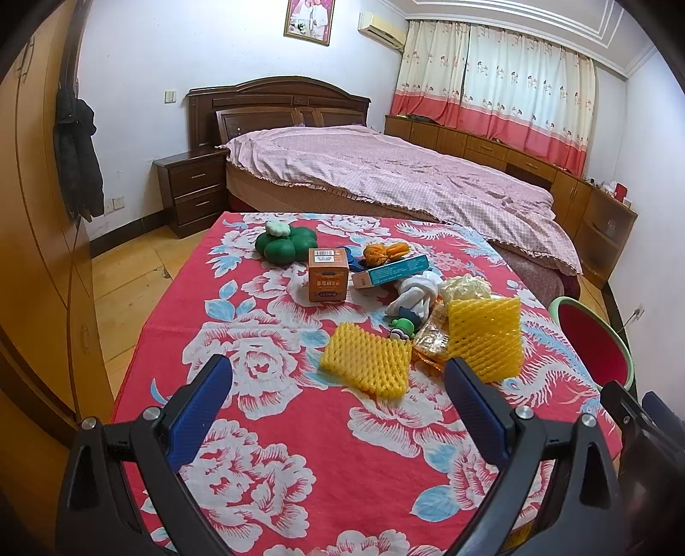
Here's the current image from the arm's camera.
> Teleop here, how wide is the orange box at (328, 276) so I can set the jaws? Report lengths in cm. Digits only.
4.5
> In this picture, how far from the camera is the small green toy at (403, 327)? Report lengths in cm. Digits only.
26.3
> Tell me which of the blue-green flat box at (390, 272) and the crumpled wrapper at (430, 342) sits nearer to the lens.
crumpled wrapper
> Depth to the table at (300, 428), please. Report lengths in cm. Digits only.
18.9
